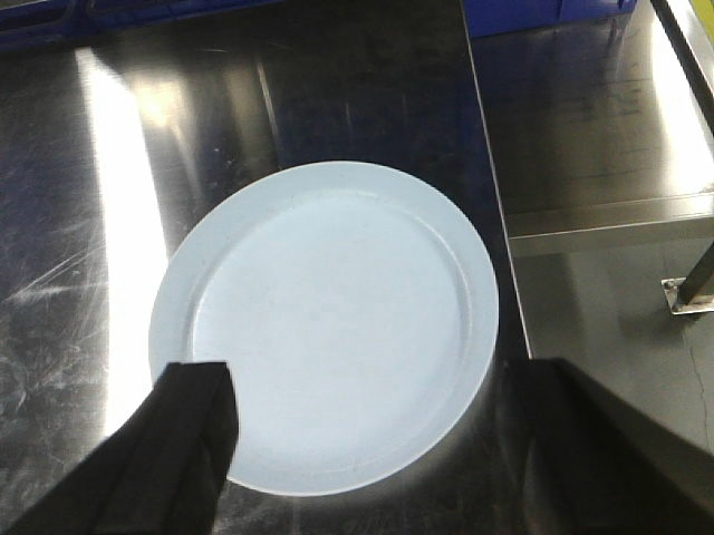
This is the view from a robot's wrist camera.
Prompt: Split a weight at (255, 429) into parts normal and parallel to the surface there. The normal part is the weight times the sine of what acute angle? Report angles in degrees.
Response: 81

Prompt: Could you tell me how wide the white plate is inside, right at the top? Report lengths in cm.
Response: 17.0

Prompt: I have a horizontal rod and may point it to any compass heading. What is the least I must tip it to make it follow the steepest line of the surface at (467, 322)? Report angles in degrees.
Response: 23

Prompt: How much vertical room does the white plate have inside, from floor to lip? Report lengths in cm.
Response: 1.3

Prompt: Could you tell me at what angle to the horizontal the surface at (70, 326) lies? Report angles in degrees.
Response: 0

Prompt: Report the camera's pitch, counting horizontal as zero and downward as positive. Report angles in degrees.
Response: 59

